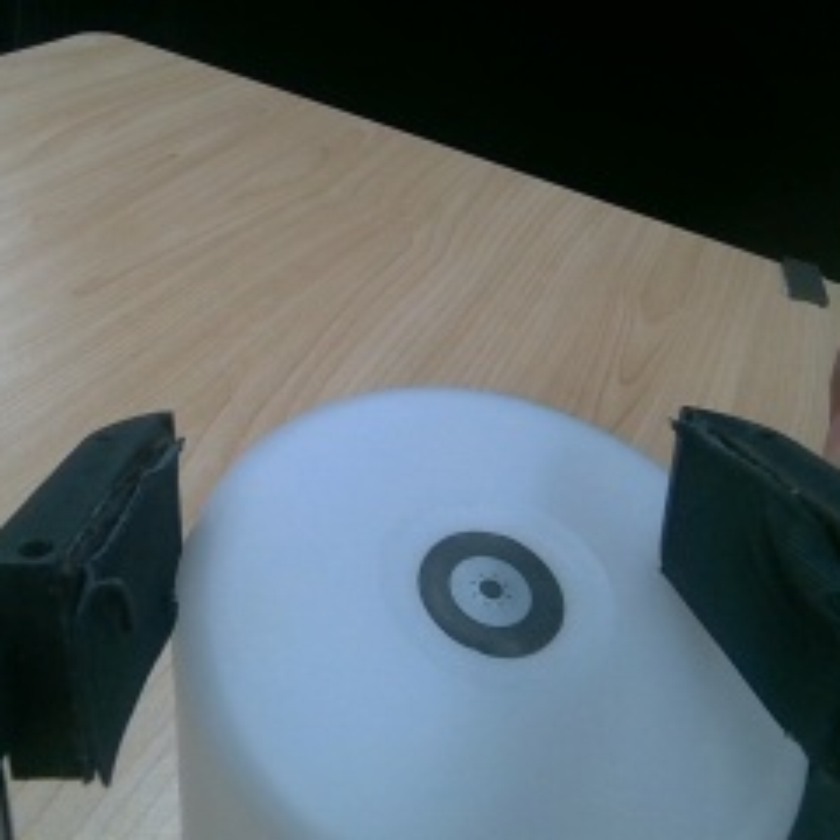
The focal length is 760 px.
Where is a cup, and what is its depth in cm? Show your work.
Pixel: (474, 645)
Edge pixels: (180, 614), (687, 614)
Size in pixels = 687 - 180 = 507 px
True size: about 5.8 cm
Distance from the camera = focal length * true size / size in pixels = 760 * 5.8 / 507 = 8.7 cm
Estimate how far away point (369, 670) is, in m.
0.090
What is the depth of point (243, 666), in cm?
8.8
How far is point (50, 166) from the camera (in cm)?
41.4
